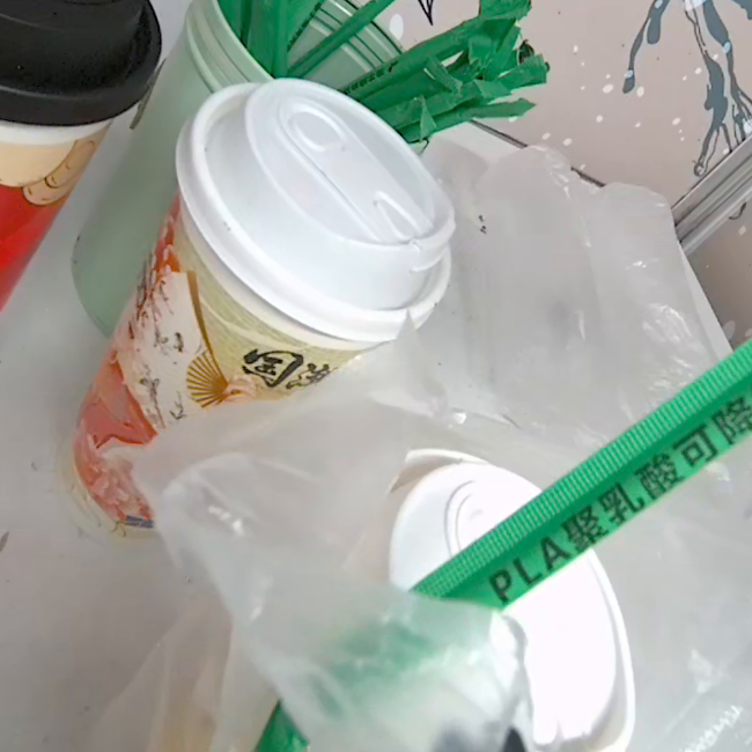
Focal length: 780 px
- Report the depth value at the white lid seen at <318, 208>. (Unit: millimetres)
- 213mm
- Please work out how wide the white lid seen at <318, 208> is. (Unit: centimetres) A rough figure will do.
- 9cm
